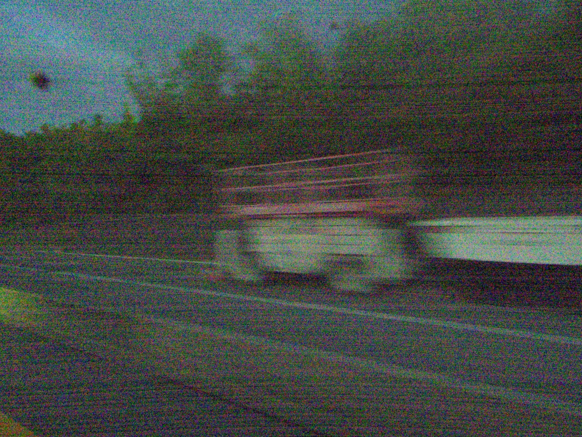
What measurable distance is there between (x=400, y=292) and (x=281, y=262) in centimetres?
288

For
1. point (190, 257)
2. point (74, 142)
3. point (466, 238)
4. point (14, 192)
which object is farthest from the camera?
point (74, 142)

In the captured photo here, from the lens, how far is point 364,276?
7381mm

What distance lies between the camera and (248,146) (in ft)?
55.8

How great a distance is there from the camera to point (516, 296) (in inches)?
241

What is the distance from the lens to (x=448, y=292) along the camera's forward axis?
7479 millimetres

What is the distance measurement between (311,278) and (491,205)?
4.91 m

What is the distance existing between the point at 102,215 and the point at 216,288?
48.1 feet

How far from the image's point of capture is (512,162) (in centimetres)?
987

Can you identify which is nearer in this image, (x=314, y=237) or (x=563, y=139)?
(x=314, y=237)

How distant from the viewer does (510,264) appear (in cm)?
620

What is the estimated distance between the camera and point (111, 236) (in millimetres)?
18113

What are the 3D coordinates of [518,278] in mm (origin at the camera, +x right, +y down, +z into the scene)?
(4072, 1025, 6137)

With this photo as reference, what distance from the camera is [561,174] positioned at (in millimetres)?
9222

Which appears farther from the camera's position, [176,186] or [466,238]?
[176,186]

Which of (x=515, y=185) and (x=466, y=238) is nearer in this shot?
(x=466, y=238)

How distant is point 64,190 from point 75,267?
1330 cm

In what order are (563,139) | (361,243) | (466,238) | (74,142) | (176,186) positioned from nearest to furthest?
(466,238), (361,243), (563,139), (176,186), (74,142)

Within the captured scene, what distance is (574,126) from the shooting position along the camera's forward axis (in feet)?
29.0

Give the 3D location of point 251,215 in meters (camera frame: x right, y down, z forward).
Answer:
(-1.04, -0.07, 9.51)

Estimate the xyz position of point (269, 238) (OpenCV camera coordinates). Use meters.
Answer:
(-0.51, 0.48, 8.86)

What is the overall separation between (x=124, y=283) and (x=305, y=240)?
5133mm

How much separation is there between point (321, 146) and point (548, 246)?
322 inches
